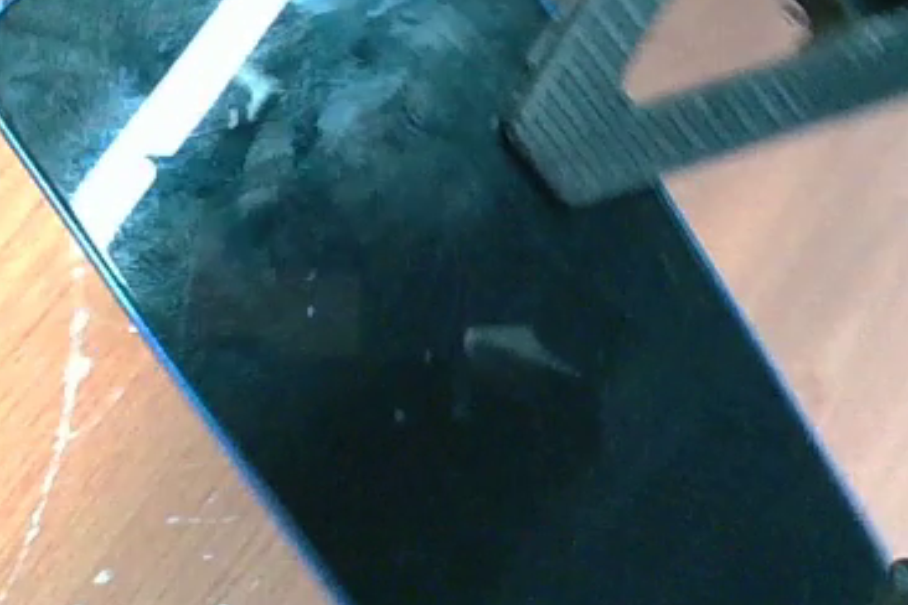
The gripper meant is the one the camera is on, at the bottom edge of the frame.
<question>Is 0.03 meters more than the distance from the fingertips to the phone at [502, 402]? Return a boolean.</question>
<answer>False</answer>
